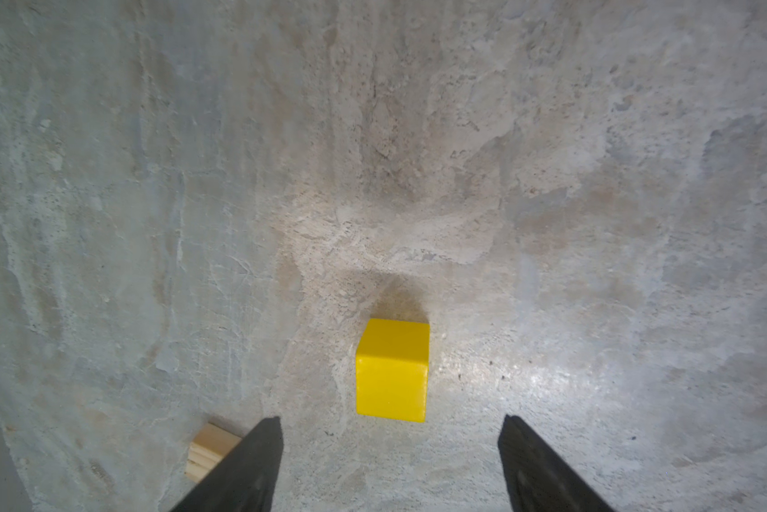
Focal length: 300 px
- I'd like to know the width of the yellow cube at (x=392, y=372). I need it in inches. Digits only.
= 1.2
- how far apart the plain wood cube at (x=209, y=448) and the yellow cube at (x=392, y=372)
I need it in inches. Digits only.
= 5.2
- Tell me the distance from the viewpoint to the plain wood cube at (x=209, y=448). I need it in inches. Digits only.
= 6.9
